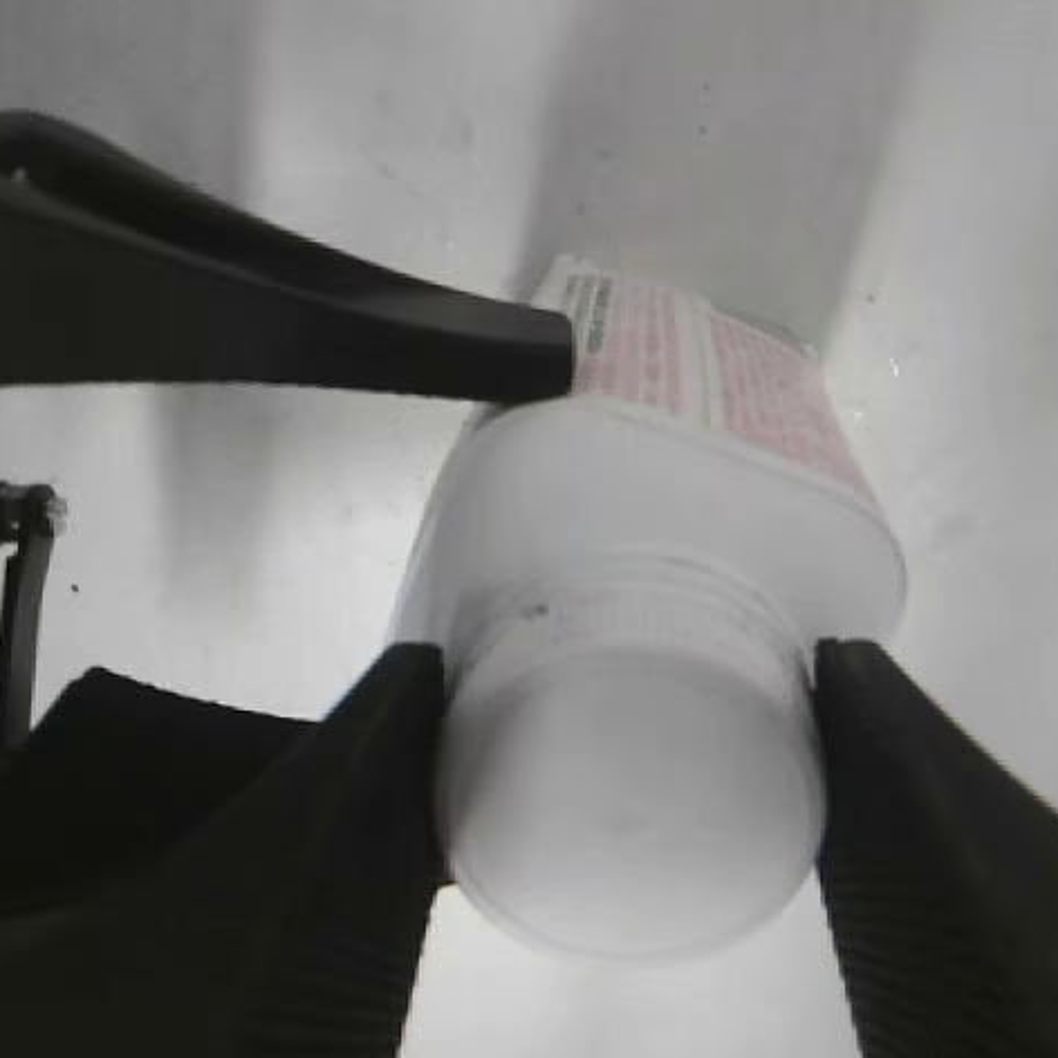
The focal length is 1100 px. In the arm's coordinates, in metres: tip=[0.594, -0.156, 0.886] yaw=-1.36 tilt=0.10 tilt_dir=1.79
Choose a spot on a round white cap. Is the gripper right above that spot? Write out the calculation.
Round white cap: pixel (628, 794)
Spot straight below the gripper: (633, 727)
Gap right in the picture ≈ 0.001 m
Gap up in the picture ≈ 0.004 m
Picture right, in the arm's axes = (cos(yaw), sin(yaw)) = (cos(-1.36), sin(-1.36)) = (0.209, -0.978)
Picture up, in the arm's axes = (-sin(yaw), cos(yaw)) = (0.978, 0.209)
Move = gap right × picture right + gap up × picture up = 0.001 × (0.209, -0.978) + 0.004 × (0.978, 0.209) = (0.004, 0.000) m
New position = tip + move = (0.594, -0.156) + (0.004, 0.000) = (0.598, -0.156) m
Distance to move = √(0.004² + 0.000²) = 0.004 m
Lined up (within 0.02 m)? 0.004 < 0.02, so yes
